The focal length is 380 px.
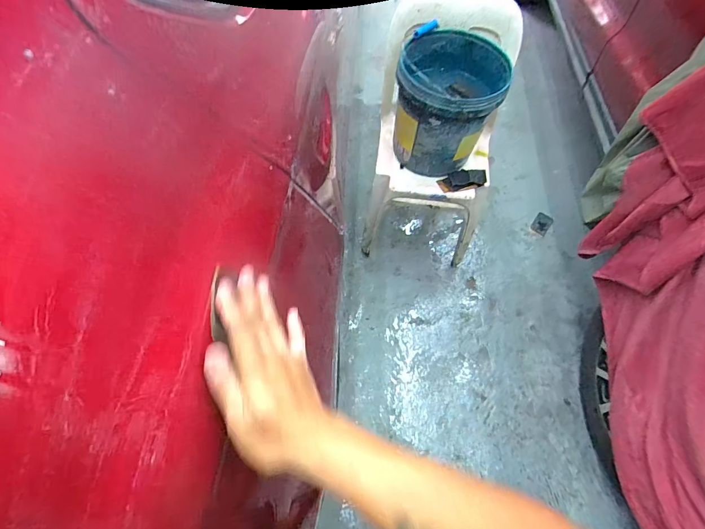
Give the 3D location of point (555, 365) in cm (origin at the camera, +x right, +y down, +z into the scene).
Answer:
(75.8, 37.8, 142.3)

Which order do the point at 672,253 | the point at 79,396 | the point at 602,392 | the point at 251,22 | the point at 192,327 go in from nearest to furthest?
the point at 79,396, the point at 192,327, the point at 251,22, the point at 672,253, the point at 602,392

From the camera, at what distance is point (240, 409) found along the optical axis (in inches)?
12.77

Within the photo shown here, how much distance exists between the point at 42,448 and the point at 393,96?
134.1 centimetres

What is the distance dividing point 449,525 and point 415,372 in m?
1.10

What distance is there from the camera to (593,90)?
5.336 feet

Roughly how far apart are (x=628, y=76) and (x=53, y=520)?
6.454 feet

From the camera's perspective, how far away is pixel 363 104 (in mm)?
2021

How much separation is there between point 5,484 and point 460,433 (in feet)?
4.17

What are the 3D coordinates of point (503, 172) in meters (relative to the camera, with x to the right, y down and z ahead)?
(0.764, -0.464, 1.933)

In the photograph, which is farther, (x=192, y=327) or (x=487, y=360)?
(x=487, y=360)

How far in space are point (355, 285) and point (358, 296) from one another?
0.05m

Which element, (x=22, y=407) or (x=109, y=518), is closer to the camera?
(x=22, y=407)

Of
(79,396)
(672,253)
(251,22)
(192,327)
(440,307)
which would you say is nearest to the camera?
(79,396)

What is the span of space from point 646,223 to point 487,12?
79.4 cm

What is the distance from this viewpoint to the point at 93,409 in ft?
0.88

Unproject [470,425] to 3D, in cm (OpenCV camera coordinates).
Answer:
(39.8, 54.5, 129.2)

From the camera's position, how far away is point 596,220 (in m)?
1.25

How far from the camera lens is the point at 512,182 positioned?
1871mm

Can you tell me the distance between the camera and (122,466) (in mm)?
276

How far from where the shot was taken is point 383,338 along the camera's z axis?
1.42 meters

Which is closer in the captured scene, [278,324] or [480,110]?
[278,324]

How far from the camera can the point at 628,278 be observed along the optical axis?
112.4 cm
